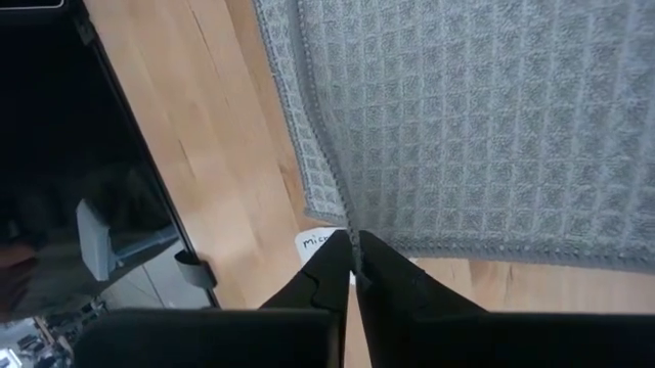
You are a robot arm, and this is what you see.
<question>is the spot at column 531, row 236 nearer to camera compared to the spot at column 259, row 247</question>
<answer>Yes</answer>
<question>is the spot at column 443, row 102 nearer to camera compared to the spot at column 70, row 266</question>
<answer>Yes</answer>
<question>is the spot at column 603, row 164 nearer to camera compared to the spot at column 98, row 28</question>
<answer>Yes</answer>
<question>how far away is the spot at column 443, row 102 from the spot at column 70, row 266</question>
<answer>1105 millimeters</answer>
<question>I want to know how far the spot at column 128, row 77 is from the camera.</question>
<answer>241 millimeters</answer>
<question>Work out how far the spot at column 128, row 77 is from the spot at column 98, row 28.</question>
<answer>40 millimeters</answer>
